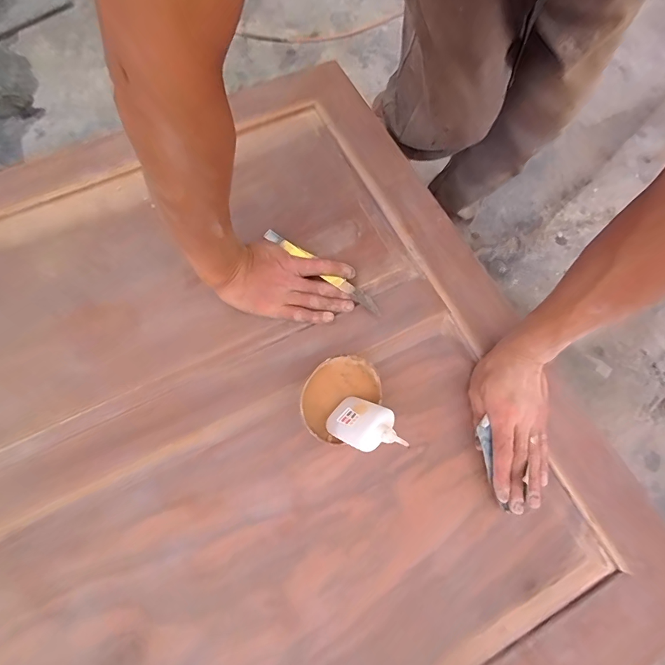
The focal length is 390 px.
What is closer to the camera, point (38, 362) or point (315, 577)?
point (315, 577)

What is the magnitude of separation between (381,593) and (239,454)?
0.208 meters

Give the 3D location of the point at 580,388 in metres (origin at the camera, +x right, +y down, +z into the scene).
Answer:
(0.582, 0.132, 0.912)

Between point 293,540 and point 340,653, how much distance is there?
112mm

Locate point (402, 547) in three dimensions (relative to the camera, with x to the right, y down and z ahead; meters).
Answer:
(0.075, 0.230, 0.415)

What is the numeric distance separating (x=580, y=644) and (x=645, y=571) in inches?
4.02

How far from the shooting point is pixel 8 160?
47.55 inches

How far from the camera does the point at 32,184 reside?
0.576m

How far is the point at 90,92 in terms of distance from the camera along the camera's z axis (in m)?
1.296

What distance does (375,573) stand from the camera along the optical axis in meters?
0.406

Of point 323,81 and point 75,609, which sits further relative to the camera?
point 323,81

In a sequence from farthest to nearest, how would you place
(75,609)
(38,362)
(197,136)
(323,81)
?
(323,81), (38,362), (75,609), (197,136)

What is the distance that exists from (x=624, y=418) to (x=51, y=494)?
1100 millimetres

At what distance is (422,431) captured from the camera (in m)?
0.459

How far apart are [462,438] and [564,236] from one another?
87.2 cm

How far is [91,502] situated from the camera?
428 mm

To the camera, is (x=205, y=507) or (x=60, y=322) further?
(x=60, y=322)

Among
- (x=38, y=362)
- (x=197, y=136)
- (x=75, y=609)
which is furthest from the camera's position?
(x=38, y=362)

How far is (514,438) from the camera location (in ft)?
1.386

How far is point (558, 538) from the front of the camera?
425mm

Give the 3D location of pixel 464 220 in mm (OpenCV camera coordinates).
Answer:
(306, -259, 903)

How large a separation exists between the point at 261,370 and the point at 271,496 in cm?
14.4

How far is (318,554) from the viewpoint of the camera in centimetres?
41.3
